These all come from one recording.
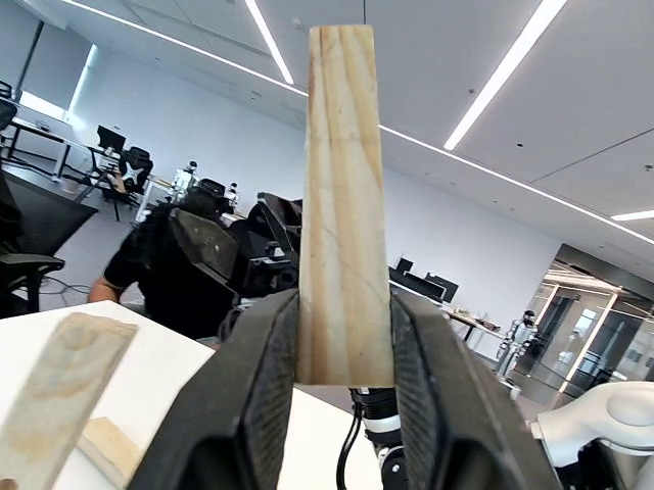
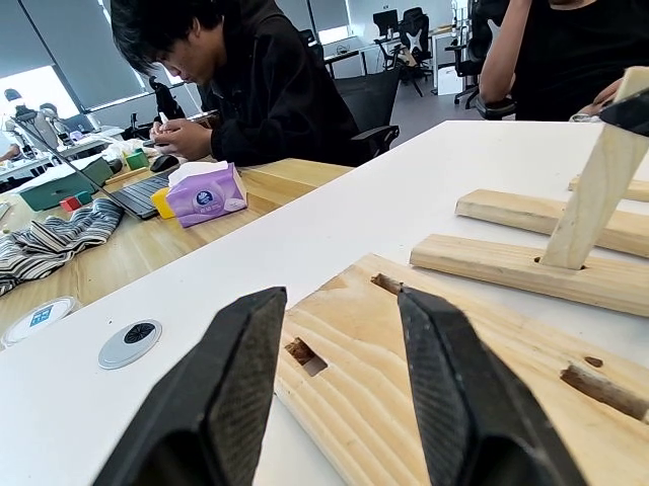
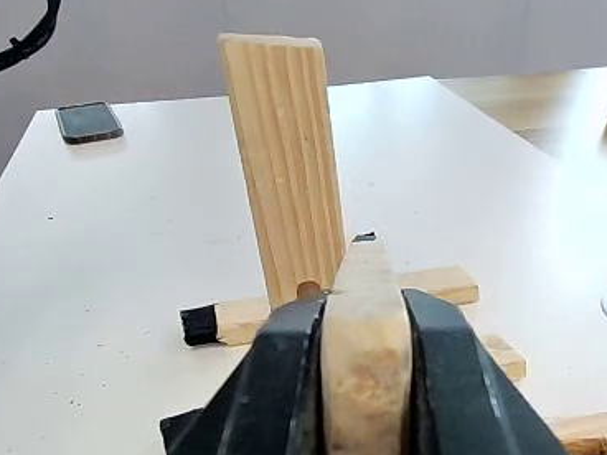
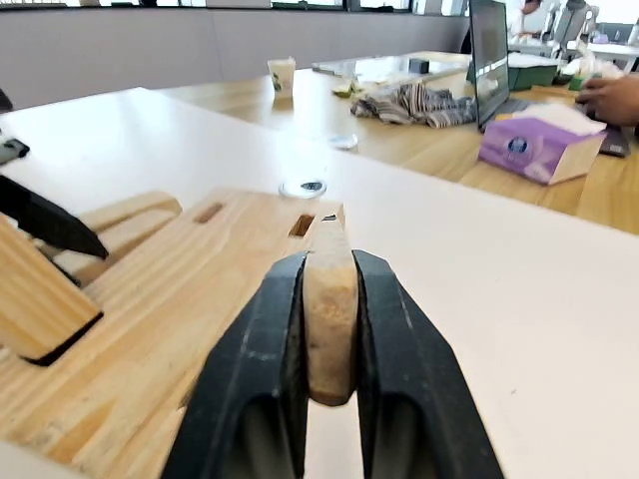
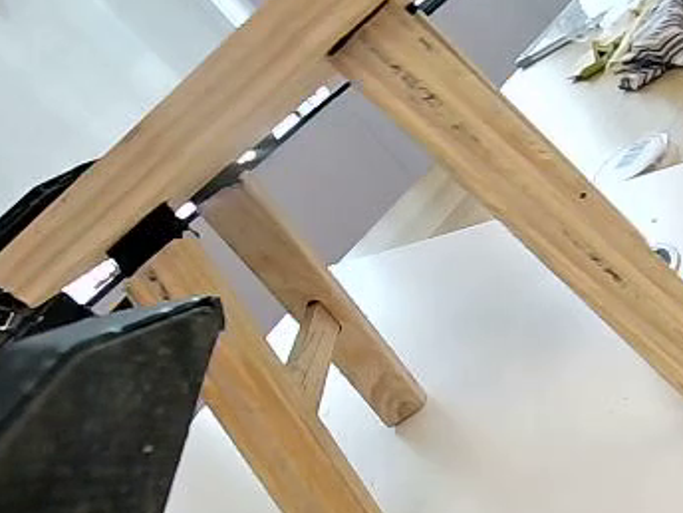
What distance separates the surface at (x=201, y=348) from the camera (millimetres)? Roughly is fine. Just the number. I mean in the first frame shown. 681
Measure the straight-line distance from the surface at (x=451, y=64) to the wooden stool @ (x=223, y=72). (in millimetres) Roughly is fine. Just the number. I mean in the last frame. 81
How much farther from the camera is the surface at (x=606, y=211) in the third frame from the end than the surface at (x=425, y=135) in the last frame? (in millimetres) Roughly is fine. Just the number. 312
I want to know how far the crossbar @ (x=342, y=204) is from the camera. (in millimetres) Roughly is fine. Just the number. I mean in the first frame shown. 102
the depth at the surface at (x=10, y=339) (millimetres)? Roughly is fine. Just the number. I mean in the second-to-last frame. 146
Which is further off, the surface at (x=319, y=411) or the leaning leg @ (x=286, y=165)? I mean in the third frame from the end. leaning leg @ (x=286, y=165)
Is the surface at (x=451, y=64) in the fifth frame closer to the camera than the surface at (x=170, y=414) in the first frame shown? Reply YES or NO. NO
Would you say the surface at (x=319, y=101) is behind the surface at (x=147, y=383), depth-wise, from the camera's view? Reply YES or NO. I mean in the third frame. NO
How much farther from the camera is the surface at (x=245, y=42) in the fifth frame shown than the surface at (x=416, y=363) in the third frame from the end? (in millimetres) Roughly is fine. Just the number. 160
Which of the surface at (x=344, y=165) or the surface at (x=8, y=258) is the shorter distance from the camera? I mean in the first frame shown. surface at (x=344, y=165)
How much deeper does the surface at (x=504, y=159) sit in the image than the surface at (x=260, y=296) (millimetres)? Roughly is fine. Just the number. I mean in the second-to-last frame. 361
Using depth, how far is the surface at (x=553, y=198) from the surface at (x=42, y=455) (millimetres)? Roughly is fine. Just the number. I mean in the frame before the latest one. 500
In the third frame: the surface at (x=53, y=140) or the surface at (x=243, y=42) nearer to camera surface at (x=243, y=42)
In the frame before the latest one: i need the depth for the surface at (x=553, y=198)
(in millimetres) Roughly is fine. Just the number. 382
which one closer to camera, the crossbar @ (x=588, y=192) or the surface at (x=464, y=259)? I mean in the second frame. crossbar @ (x=588, y=192)
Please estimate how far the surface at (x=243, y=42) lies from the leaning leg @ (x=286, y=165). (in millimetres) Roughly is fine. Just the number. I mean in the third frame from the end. 45
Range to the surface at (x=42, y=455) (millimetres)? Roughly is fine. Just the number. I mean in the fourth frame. 122
